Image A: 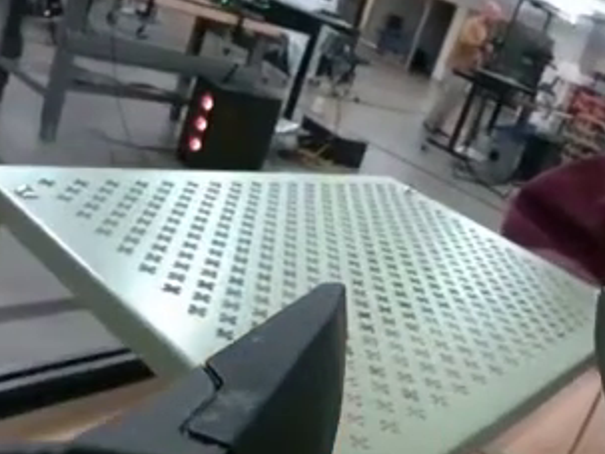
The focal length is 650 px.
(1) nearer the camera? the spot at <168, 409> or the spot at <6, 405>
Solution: The spot at <168, 409>
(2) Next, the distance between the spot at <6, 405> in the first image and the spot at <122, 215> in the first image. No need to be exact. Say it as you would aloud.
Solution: Sixteen centimetres
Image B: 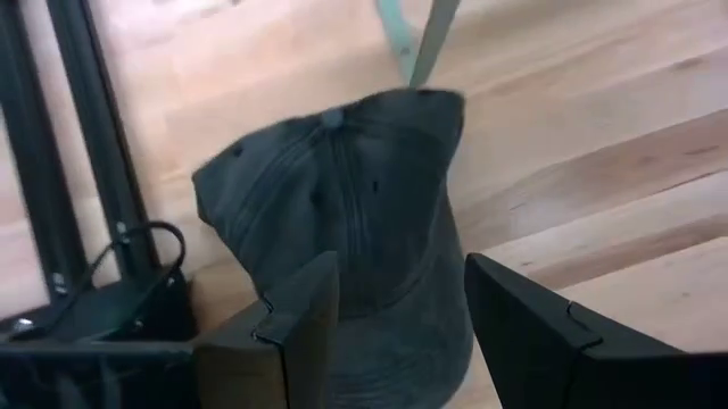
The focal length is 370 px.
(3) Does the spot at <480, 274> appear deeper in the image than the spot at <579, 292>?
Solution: No
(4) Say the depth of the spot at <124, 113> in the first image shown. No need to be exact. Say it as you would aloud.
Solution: Four hundred thirteen centimetres
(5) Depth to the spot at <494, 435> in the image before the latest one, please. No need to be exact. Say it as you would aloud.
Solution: Twenty-four centimetres
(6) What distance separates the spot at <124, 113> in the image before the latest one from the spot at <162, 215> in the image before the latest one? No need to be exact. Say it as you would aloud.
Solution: Three hundred ninety-eight centimetres
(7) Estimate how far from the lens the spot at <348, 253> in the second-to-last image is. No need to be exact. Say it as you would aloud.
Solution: Thirty-seven centimetres
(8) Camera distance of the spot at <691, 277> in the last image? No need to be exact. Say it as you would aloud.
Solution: Twenty-six centimetres
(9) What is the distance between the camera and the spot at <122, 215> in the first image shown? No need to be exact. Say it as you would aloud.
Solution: Thirty-two centimetres
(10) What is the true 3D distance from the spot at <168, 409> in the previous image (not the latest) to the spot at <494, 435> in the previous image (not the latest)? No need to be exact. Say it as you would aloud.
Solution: Twenty-one centimetres
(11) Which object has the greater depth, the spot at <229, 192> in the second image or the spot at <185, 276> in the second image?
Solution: The spot at <185, 276> in the second image
